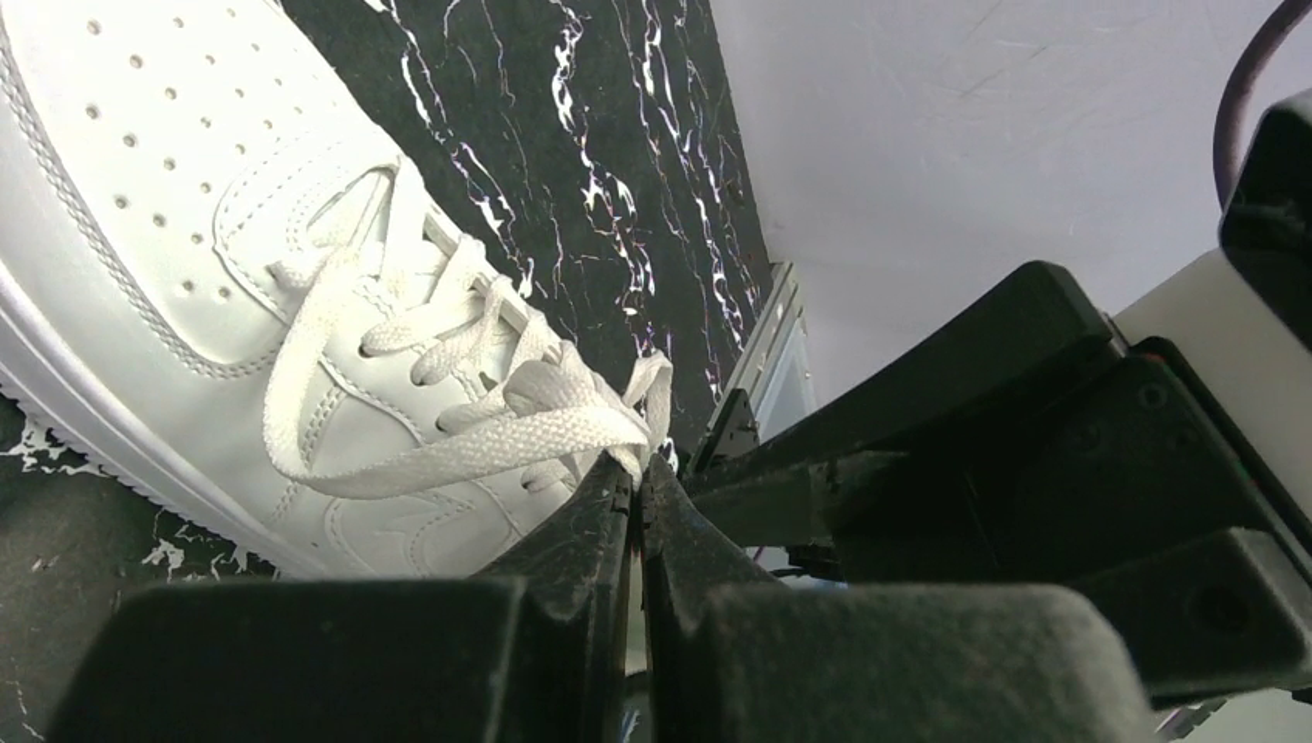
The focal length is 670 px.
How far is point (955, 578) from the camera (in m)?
0.163
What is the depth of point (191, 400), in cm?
15.2
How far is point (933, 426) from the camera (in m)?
0.150
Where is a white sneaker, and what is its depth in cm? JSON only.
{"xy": [248, 290], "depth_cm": 14.6}
